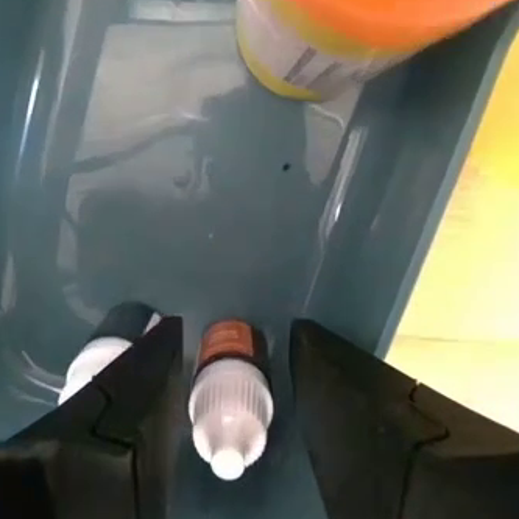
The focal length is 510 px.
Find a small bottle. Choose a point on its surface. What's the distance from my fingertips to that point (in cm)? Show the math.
Where the fingertips would meet: pixel (243, 342), depth ≈ 10.9 cm
Small bottle: pixel (229, 398), depth ≈ 9.4 cm
Forward = object depth − fingertip depth = 9.4 − 10.9 = -1.5 cm
Right of the fingertips ≈ -0.4 cm
Down from the fingertips ≈ 0.8 cm
Total distance = √(forward² + right² + down²) = √((-1.5)² + (-0.4)² + 0.8²) = 1.7 cm
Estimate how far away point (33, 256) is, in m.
0.137
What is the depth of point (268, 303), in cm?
13.2
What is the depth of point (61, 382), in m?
0.143
